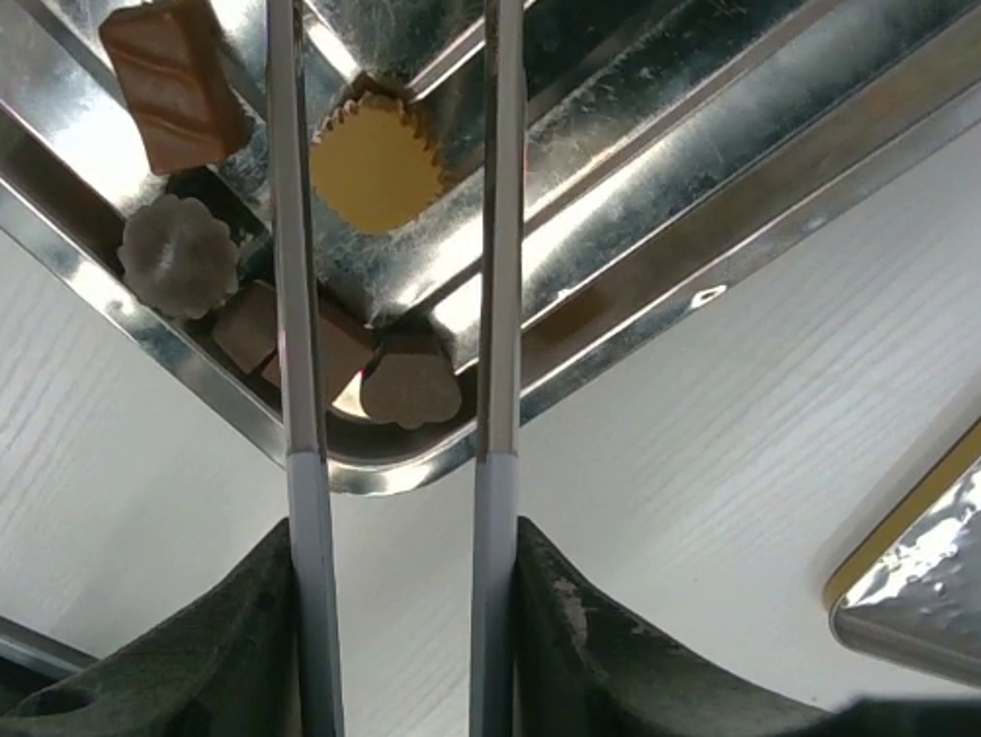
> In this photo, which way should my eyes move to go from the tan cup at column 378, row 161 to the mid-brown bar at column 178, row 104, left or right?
left
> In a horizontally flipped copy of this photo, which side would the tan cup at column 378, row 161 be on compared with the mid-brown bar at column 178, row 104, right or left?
left
